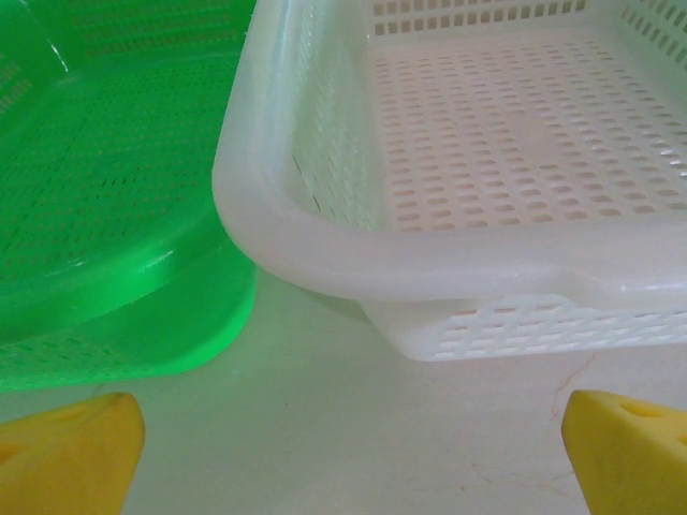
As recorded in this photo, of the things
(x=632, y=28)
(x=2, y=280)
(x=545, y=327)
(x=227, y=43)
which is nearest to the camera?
(x=545, y=327)

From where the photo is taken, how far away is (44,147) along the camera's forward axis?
0.979 feet

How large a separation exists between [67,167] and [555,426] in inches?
12.34

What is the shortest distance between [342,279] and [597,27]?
14.41 inches

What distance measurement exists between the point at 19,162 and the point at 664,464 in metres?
0.366

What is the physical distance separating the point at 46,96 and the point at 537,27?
0.403m

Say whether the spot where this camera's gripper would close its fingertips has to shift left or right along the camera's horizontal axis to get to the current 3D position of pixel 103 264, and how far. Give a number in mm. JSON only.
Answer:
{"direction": "left", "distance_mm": 50}

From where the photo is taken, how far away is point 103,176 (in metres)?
0.268

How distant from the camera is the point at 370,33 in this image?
0.326 metres

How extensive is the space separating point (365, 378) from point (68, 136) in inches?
11.21

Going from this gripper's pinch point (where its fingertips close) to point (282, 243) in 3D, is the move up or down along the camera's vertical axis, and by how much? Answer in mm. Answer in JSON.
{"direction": "up", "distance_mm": 37}

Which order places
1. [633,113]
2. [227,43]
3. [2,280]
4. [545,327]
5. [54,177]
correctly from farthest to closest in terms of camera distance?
[227,43] > [54,177] > [633,113] > [2,280] > [545,327]

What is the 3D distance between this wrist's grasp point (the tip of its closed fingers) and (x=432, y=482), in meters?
0.067

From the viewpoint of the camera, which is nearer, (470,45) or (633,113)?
(633,113)

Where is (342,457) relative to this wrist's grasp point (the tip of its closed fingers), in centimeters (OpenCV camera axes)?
(-0.2, 3.5, 5.4)

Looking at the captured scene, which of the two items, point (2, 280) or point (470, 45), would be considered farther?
point (470, 45)

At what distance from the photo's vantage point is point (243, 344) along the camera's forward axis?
0.591ft

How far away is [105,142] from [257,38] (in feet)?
0.705

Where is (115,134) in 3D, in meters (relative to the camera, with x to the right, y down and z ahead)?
(-0.164, -0.088, 0.300)

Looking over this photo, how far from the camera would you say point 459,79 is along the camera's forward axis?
296 mm

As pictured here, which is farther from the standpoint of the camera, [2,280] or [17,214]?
[17,214]

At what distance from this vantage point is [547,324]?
0.127 metres

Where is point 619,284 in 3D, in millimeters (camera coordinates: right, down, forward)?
(41, 4, 63)

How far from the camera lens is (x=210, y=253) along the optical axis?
0.306ft

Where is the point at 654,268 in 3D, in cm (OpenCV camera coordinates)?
(4.7, 0.2, 6.3)

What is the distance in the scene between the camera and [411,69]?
1.026ft

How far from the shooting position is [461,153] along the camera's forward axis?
0.792ft
